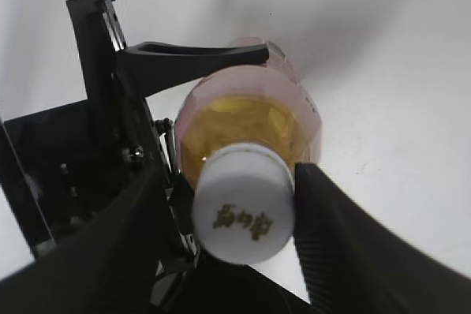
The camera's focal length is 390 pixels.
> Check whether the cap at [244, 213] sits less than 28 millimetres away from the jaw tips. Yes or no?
yes
